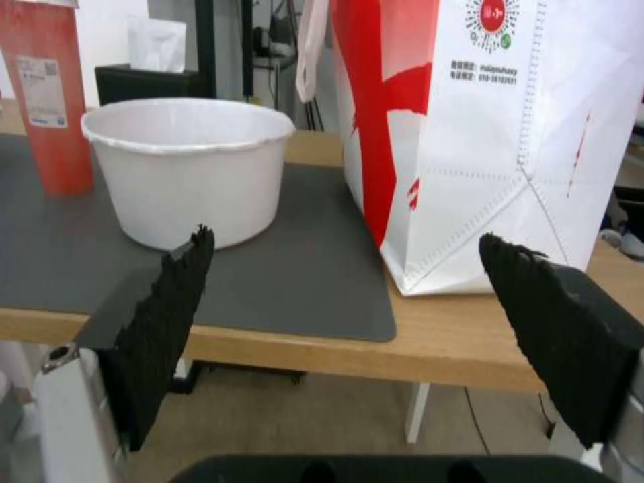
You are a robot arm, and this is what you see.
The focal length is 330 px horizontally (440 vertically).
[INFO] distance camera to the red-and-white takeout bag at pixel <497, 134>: 29 cm
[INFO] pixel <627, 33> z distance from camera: 28 cm
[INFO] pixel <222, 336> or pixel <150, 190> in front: pixel <222, 336>
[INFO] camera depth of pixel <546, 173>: 30 cm
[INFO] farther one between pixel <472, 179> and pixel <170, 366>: pixel <472, 179>
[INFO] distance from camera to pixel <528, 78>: 28 cm
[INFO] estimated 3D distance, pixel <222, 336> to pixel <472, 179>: 24 cm
